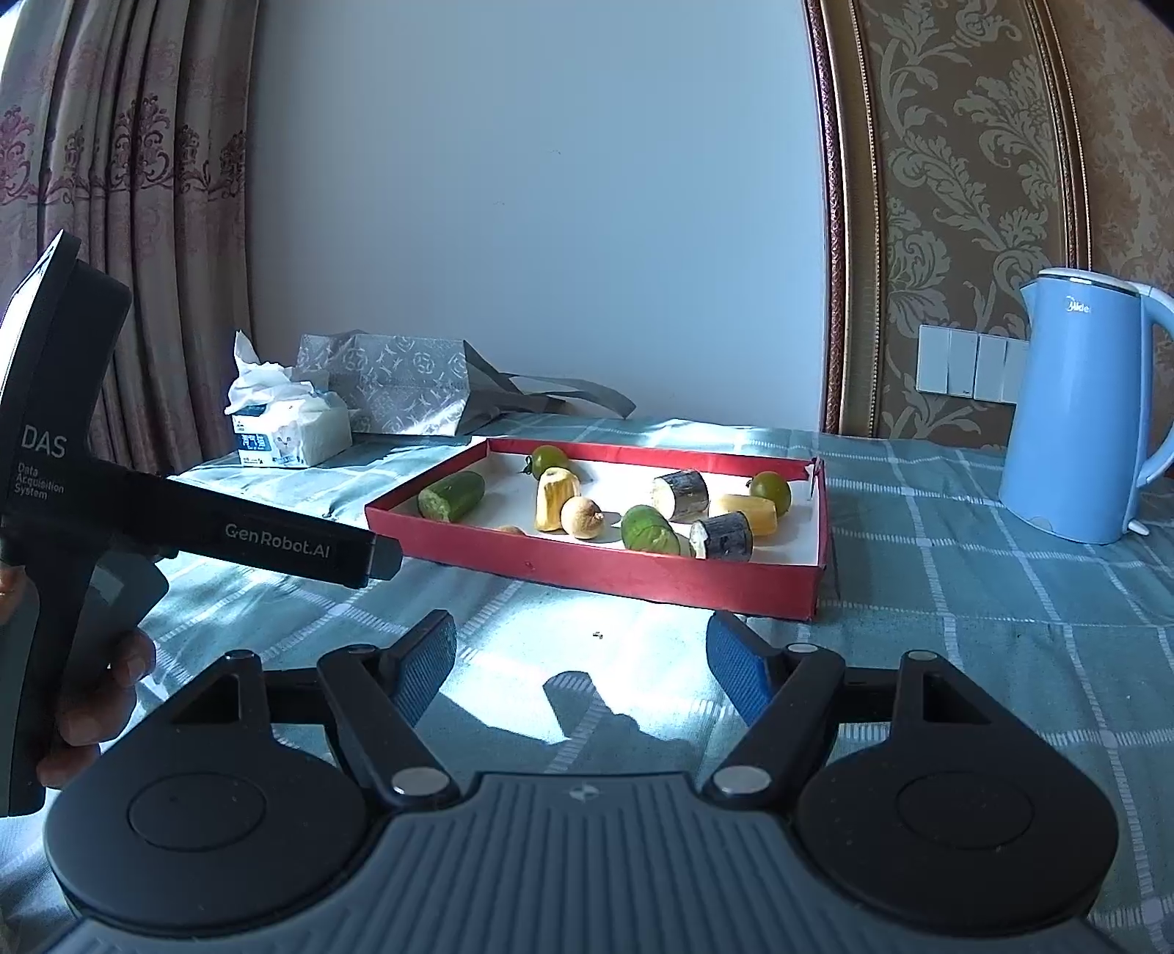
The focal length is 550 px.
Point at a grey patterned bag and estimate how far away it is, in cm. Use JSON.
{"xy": [397, 385], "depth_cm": 65.8}
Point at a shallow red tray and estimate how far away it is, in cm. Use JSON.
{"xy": [780, 591], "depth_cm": 28.2}
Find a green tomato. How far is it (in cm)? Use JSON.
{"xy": [768, 485], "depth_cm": 39.8}
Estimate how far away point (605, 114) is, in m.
0.723
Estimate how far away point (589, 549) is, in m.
0.315
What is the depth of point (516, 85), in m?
0.751
